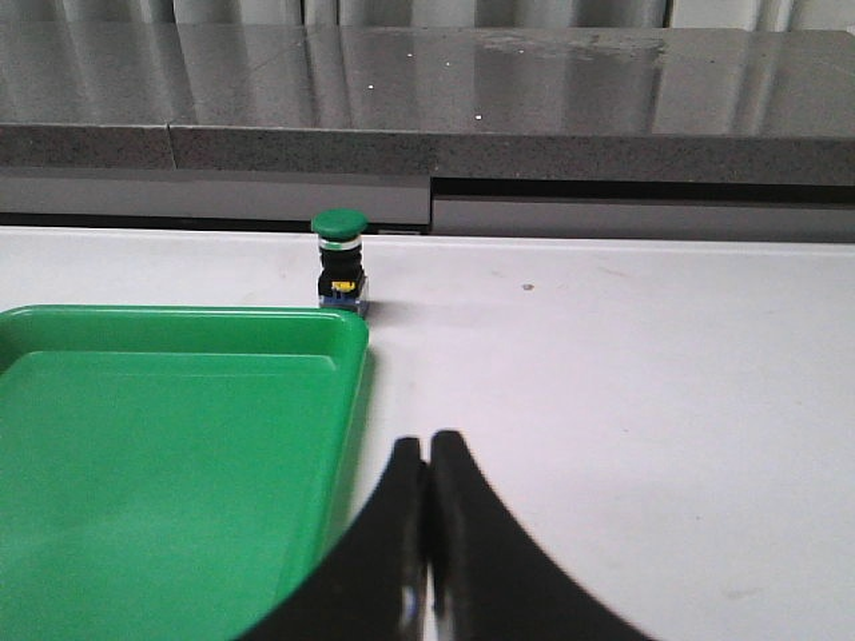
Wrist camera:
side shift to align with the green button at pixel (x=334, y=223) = Left 6.2 cm
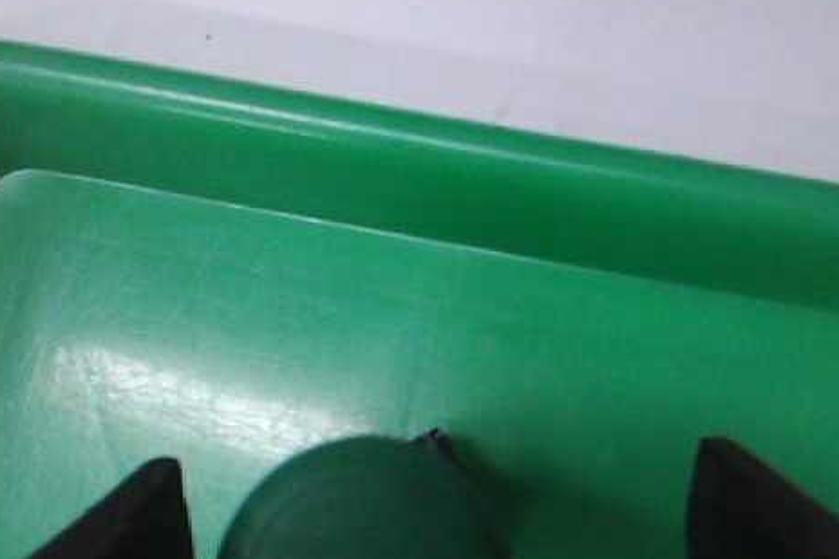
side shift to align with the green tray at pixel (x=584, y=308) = Right 3.0 cm
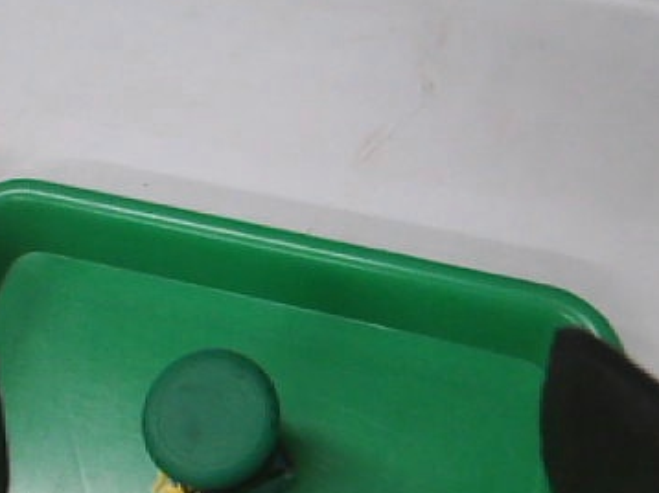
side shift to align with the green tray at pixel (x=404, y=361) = Right 4.8 cm
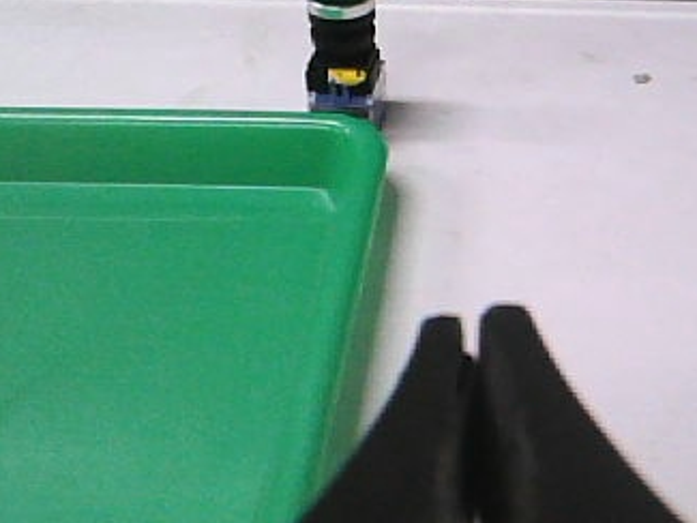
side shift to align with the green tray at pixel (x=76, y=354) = Left 13.4 cm
